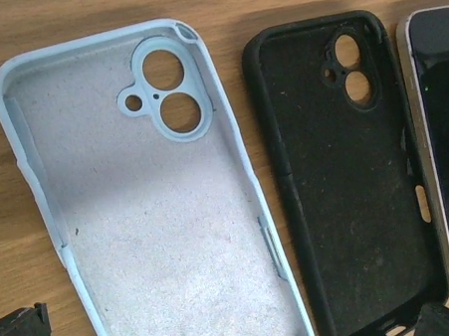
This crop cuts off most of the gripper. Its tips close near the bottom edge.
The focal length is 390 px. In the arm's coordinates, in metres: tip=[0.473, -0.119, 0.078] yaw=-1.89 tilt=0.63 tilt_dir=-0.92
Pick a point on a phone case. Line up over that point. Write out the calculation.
Phone case: at (155, 215)
Where the gripper would land: (170, 288)
Error right in the picture ≈ -0.006 m
Error up in the picture ≈ 0.028 m
Picture right, in the arm's axes = (cos(yaw), sin(yaw)) = (cos(-1.89), sin(-1.89)) = (-0.314, -0.949)
Picture up, in the arm's axes = (-sin(yaw), cos(yaw)) = (0.949, -0.314)
Move = error right · picture right + error up · picture up = -0.006 · (-0.314, -0.949) + 0.028 · (0.949, -0.314) = (0.028, -0.003) m
New position = tip + move = (0.473, -0.119) + (0.028, -0.003) = (0.501, -0.122) m
Distance to move = √(0.028² + (-0.003)²) = 0.028 m
Already lined up (within 0.02 m)? 0.028 ≥ 0.02, so no
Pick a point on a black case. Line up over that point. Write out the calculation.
Black case: at (345, 165)
Where the gripper would land: (170, 288)
Error right in the picture ≈ 0.081 m
Error up in the picture ≈ 0.050 m
Picture right, in the arm's axes = (cos(yaw), sin(yaw)) = (cos(-1.89), sin(-1.89)) = (-0.314, -0.949)
Picture up, in the arm's axes = (-sin(yaw), cos(yaw)) = (0.949, -0.314)
Move = error right · picture right + error up · picture up = 0.081 · (-0.314, -0.949) + 0.050 · (0.949, -0.314) = (0.022, -0.093) m
New position = tip + move = (0.473, -0.119) + (0.022, -0.093) = (0.495, -0.212) m
Distance to move = √(0.022² + (-0.093)²) = 0.096 m
Already lined up (within 0.02 m)? 0.096 ≥ 0.02, so no
